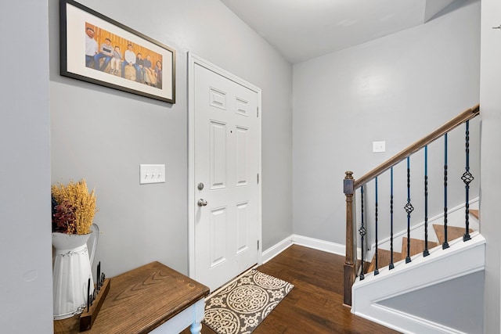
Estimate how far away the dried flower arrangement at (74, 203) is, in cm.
92.6
